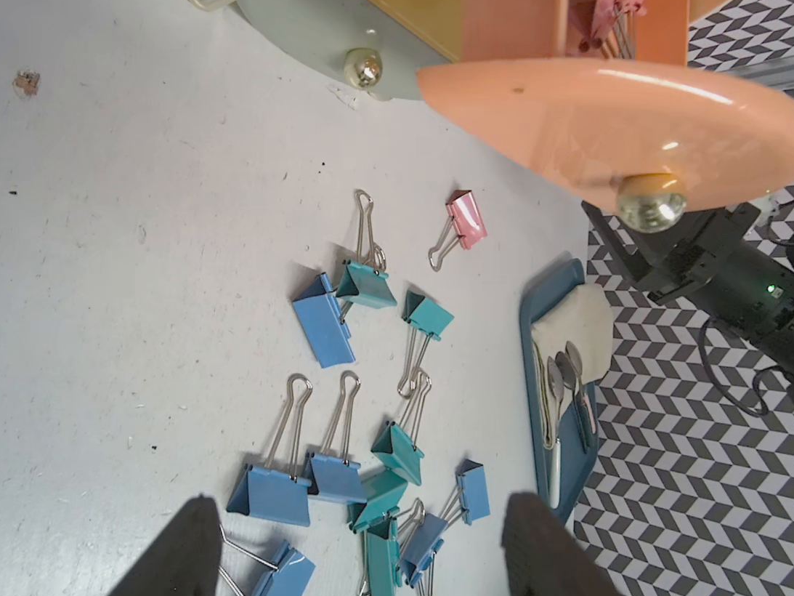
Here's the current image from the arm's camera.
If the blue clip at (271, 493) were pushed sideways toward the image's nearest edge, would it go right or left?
left
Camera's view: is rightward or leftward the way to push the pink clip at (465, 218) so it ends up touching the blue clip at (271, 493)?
leftward
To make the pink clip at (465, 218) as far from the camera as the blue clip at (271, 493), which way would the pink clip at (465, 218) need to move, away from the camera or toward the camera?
toward the camera
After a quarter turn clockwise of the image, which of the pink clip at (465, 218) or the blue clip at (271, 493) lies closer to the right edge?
the pink clip
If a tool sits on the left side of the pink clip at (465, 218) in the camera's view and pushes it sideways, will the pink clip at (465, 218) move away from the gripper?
yes
